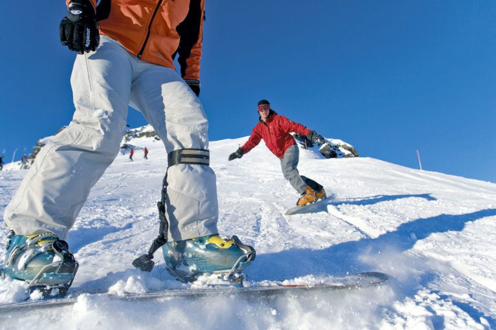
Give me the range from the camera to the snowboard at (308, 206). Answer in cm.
Close to 435.2 centimeters.
